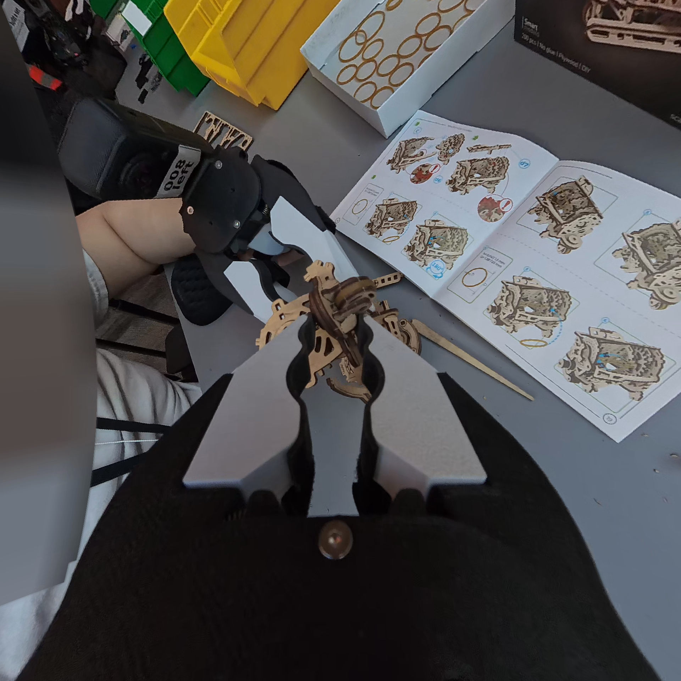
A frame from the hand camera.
camera-to-surface at [437, 66] distance - 27.0 cm.
camera-to-surface at [461, 509] distance - 5.8 cm.
camera-to-surface at [103, 207] distance - 36.9 cm.
camera-to-surface at [557, 73] distance - 23.9 cm.
camera-to-surface at [567, 347] distance - 19.3 cm.
camera-to-surface at [136, 118] distance - 14.7 cm.
the surface at [597, 11] z distance from camera - 19.0 cm.
the surface at [557, 73] to the surface at [461, 509] straight line - 35.1 cm.
